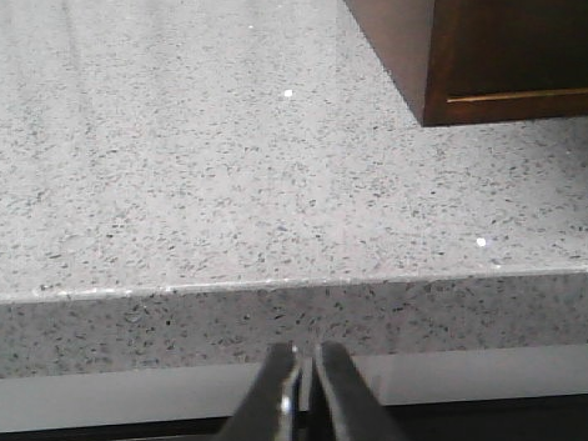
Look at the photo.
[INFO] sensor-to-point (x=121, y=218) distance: 8.3 inches
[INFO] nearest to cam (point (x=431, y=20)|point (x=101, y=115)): point (x=431, y=20)
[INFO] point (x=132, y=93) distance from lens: 11.7 inches
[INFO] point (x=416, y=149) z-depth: 9.5 inches
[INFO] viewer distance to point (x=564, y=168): 9.0 inches
